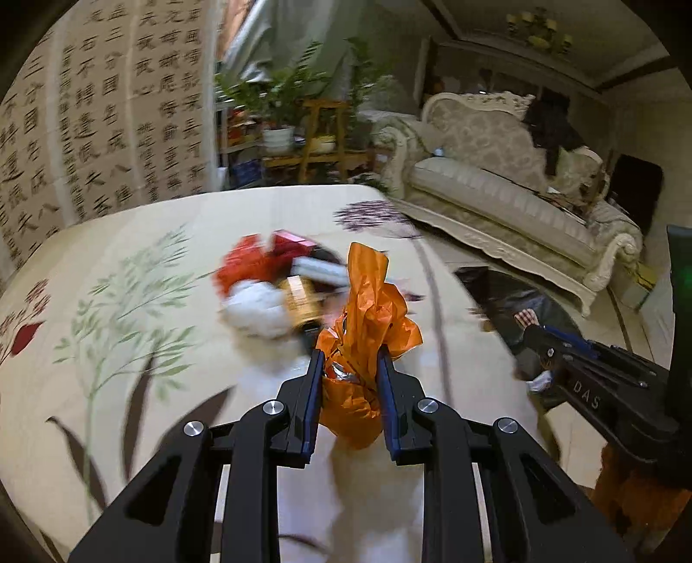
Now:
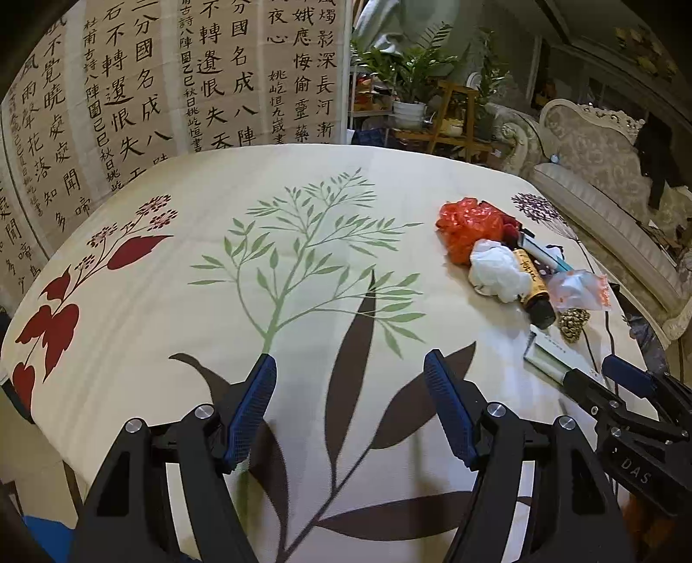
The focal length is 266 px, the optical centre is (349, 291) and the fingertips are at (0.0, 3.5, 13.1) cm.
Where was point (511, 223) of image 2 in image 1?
[293, 250]
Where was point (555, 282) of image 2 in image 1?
[344, 300]
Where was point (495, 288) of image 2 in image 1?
[252, 328]
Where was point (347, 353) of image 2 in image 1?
[133, 406]
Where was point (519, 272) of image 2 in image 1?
[268, 308]
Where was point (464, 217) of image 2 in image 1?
[228, 261]
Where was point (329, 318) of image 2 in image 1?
[124, 378]
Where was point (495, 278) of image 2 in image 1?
[246, 319]
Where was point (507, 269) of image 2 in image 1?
[250, 309]
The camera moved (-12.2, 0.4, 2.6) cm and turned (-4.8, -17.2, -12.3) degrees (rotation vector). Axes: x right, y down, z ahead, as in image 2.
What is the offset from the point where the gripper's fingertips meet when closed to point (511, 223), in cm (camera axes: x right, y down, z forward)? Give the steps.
In image 1: (293, 250)
Lens distortion: too large to triangulate
Depth by eye ≈ 21.8 cm
Right of the camera ≈ 15.8 cm
Down from the camera ≈ -6.6 cm
Offset = (right, down, depth) - fingertips = (15.8, -6.6, 21.8) - (0.0, 3.5, 13.1) = (15.8, -10.1, 8.7) cm
Between the fingers? no
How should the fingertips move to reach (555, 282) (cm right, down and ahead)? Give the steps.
In image 1: (344, 300)
Lens distortion: too large to triangulate
Depth by eye ≈ 17.6 cm
Right of the camera ≈ 17.5 cm
Down from the camera ≈ -0.7 cm
Offset = (right, down, depth) - fingertips = (17.5, -0.7, 17.6) - (0.0, 3.5, 13.1) = (17.5, -4.2, 4.5) cm
Between the fingers? no
